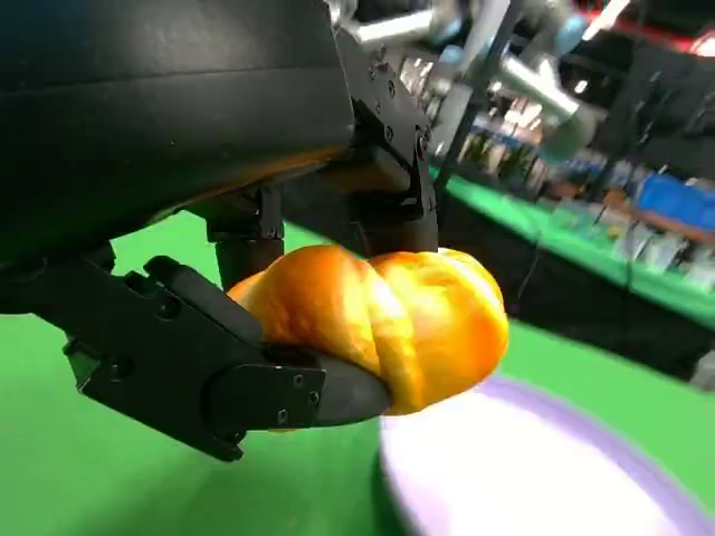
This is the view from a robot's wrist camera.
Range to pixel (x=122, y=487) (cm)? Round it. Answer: Approximately 17 cm
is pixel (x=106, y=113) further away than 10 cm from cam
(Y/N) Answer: N
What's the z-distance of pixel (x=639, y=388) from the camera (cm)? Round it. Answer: Approximately 46 cm
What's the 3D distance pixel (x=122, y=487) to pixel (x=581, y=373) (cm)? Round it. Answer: Approximately 42 cm
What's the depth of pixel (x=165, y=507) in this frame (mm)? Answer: Approximately 171 mm
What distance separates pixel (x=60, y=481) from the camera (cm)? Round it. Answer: Approximately 17 cm
